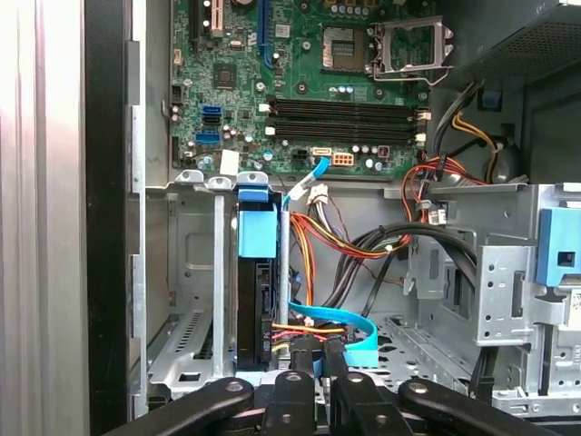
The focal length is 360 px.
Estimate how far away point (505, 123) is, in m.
0.38
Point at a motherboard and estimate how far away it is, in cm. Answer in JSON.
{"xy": [275, 86], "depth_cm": 34.4}
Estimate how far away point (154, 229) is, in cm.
29.7
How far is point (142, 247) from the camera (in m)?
0.19
